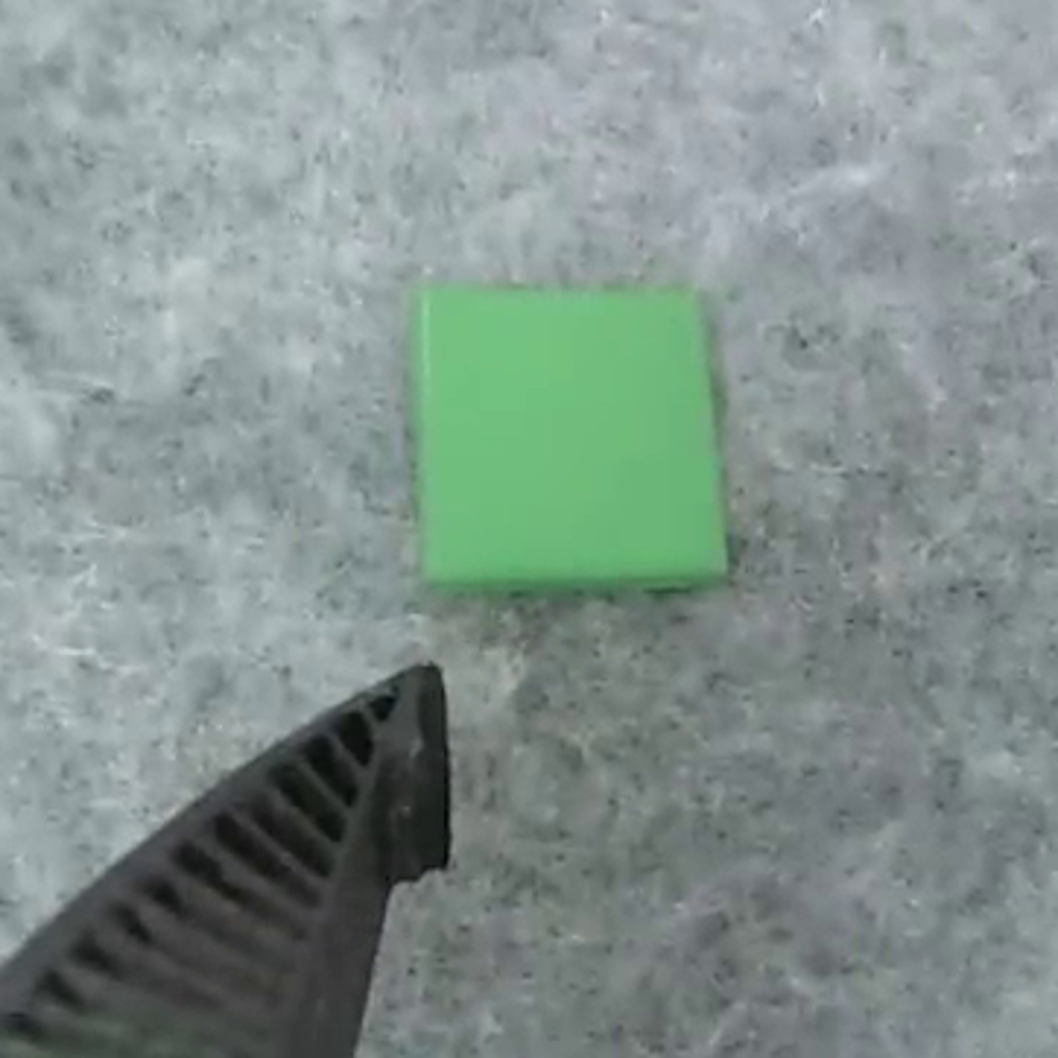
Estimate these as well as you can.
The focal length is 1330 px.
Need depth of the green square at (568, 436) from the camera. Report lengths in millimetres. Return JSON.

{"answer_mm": 158}

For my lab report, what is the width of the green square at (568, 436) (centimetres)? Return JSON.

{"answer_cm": 3.7}

